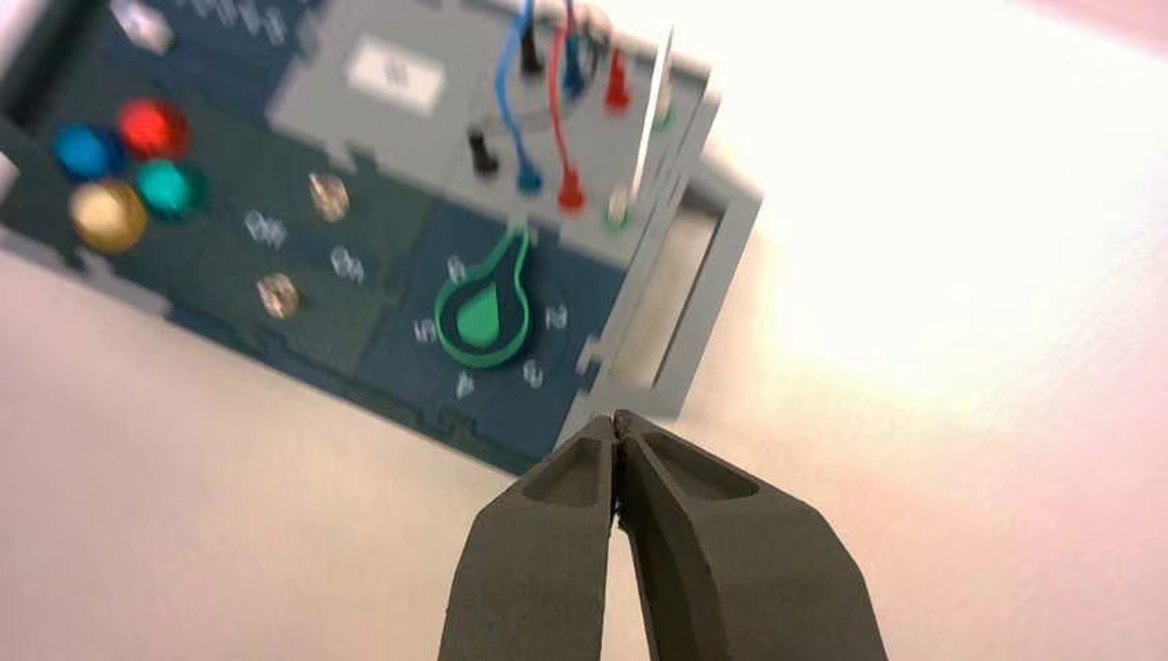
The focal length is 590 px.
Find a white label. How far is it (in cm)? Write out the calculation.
Position in the image: (400, 76)
Edge pixels: (386, 100), (406, 51)
Size in pixels = √((406 − 386)² + (100 − 51)²) = 53 px
Physical size ≈ 2.8 cm
Depth = focal length × physical size ÷ size in pixels = 590 × 2.8 ÷ 53 = 31.2 cm
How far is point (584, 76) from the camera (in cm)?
29.4
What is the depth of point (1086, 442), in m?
0.348
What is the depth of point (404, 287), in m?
0.282
